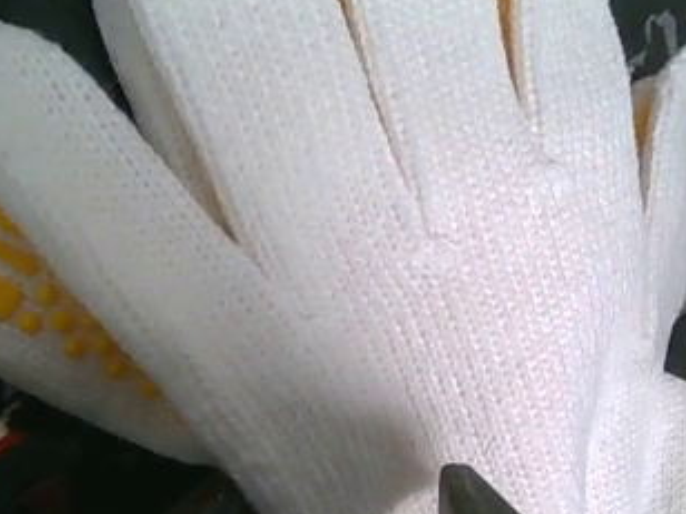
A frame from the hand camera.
Q1. Give me the depth of the spot at pixel (221, 481). (Unit: inches) Number only.
A1. 5.0

Q2. How far is the spot at pixel (348, 383) to the spot at pixel (221, 481) in inches? Number only.
A2. 1.0

Q3. Range to the spot at pixel (348, 383) in inches? Number only.
A3. 5.4

Q4. Tell me the distance from the camera to the spot at pixel (223, 27). (Unit: inches) Number only.
A4. 4.8

Q5. The spot at pixel (451, 21) is how far from the camera in inches? Number only.
A5. 5.6

Q6. How much distance separates the camera from the spot at pixel (130, 103) in inches? Number only.
A6. 5.1

Q7. the depth at the spot at pixel (344, 417) in inches? Number only.
A7. 5.4

